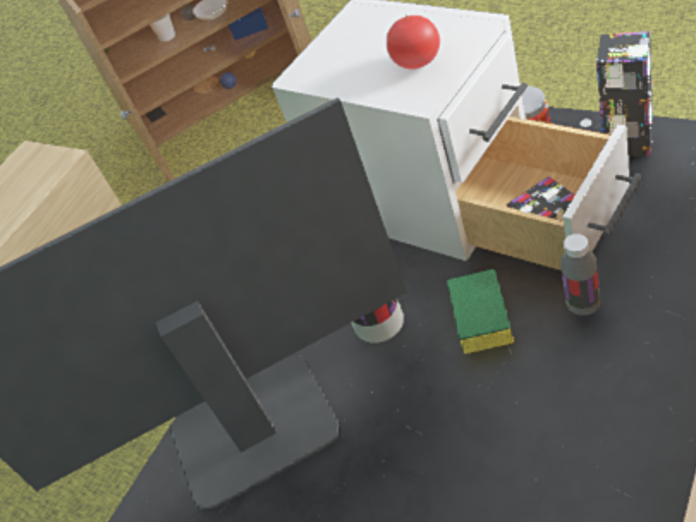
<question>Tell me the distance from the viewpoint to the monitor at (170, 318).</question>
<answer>103.3 cm</answer>
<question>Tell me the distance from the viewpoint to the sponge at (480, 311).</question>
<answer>122.4 cm</answer>
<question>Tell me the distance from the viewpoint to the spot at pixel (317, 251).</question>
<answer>107.2 cm</answer>
